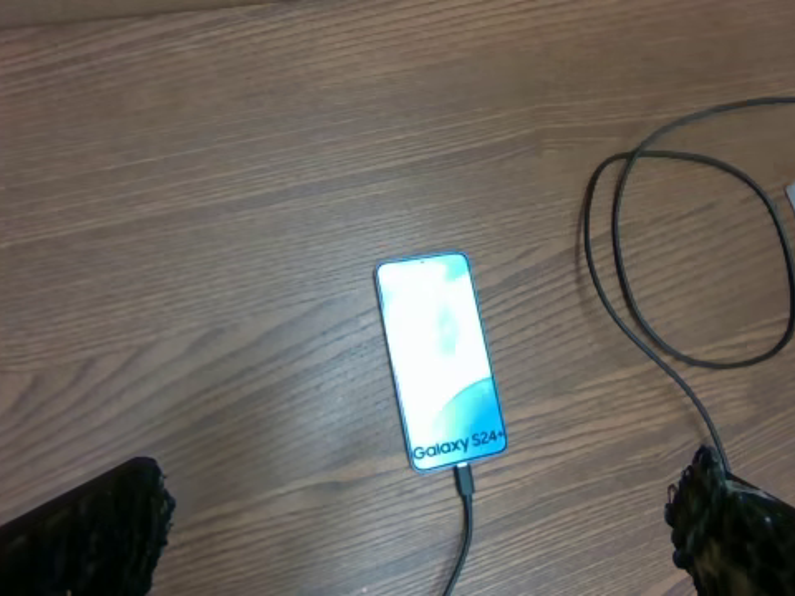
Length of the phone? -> close to 158 millimeters
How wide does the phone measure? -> Around 74 millimeters, I'd say.
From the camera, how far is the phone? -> Its depth is about 414 millimeters.
